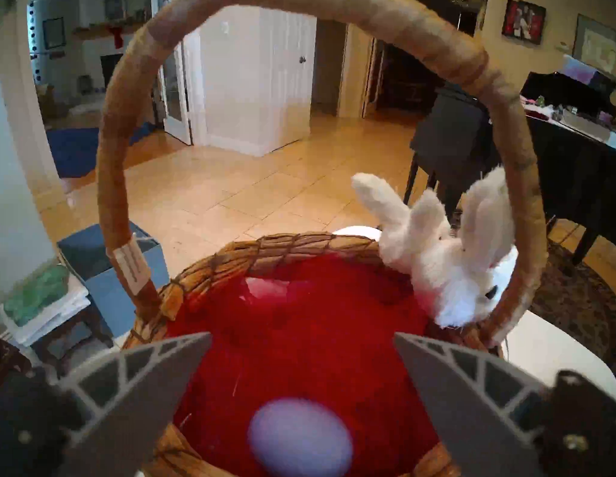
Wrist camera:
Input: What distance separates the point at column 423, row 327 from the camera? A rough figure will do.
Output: 20 centimeters
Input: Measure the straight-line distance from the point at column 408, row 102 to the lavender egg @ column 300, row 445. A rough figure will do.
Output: 586 centimeters
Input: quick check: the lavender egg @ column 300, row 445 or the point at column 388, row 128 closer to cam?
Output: the lavender egg @ column 300, row 445
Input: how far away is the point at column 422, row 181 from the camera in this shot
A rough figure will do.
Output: 281 centimeters
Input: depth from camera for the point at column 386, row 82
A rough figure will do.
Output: 507 centimeters
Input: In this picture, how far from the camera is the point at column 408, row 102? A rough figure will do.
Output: 511 centimeters
